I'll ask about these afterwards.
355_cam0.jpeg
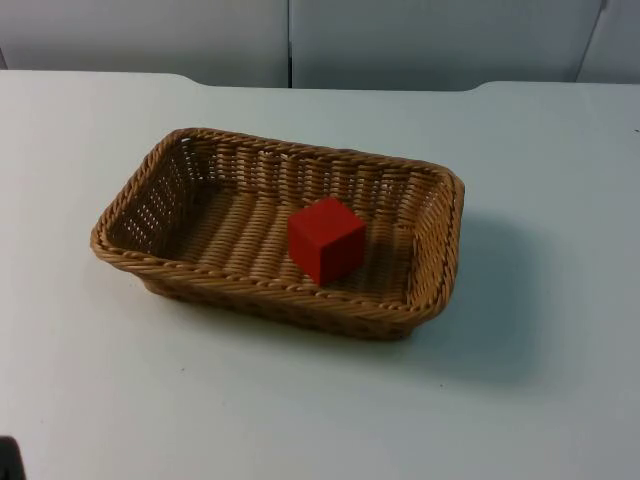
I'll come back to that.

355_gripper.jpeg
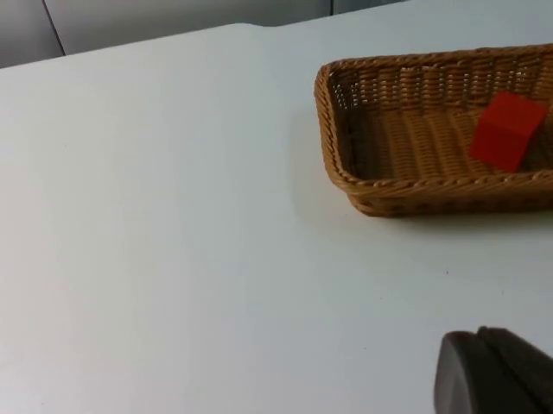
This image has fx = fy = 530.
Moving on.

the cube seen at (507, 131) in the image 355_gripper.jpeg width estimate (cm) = 5.0
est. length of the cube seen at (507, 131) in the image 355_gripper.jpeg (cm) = 7.4
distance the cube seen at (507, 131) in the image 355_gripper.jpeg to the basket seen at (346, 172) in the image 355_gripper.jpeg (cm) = 16.9
